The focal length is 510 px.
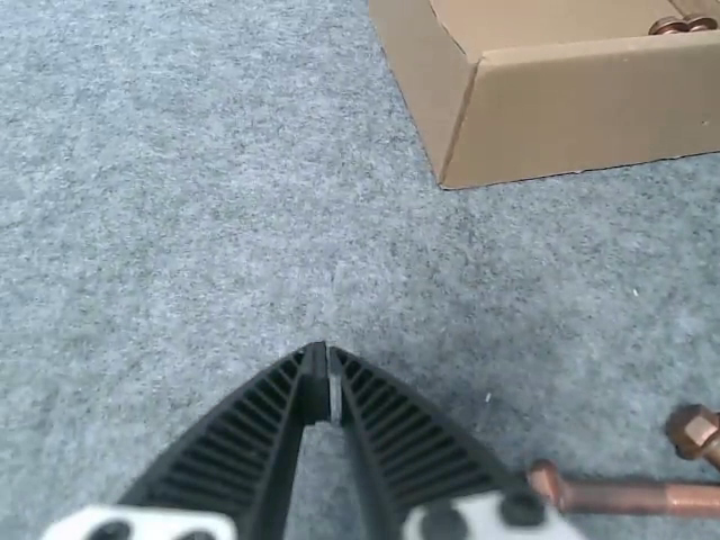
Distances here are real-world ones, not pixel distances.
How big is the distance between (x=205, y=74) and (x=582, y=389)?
8.74 inches

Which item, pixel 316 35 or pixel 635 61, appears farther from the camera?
pixel 316 35

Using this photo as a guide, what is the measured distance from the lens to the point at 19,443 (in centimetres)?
16.3

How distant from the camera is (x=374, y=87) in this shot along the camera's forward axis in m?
0.26

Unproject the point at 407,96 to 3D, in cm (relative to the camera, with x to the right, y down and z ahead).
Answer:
(2.3, -8.4, 24.5)

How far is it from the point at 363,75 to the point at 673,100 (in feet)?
0.46

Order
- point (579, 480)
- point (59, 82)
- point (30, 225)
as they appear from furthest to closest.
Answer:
point (59, 82)
point (30, 225)
point (579, 480)

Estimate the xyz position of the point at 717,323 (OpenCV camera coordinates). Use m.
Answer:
(0.142, 0.021, 0.202)

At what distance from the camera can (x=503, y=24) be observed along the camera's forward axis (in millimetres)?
287

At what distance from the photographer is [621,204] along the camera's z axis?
23.0cm

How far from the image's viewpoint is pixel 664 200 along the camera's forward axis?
23.3cm

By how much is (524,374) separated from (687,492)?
60mm

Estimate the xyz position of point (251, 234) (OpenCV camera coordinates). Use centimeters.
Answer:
(-4.4, -1.4, 20.8)

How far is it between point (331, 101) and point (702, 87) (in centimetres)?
15.9

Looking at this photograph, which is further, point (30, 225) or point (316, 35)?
point (316, 35)

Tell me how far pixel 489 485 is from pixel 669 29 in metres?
0.29

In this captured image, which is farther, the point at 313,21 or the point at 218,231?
the point at 313,21

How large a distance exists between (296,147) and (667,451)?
189mm

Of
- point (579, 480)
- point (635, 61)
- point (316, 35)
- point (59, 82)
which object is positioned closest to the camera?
point (579, 480)

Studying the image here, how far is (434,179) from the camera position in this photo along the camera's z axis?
0.23 m

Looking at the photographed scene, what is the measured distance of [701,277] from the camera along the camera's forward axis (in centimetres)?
21.2

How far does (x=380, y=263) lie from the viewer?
20.5 centimetres

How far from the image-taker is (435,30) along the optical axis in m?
0.19
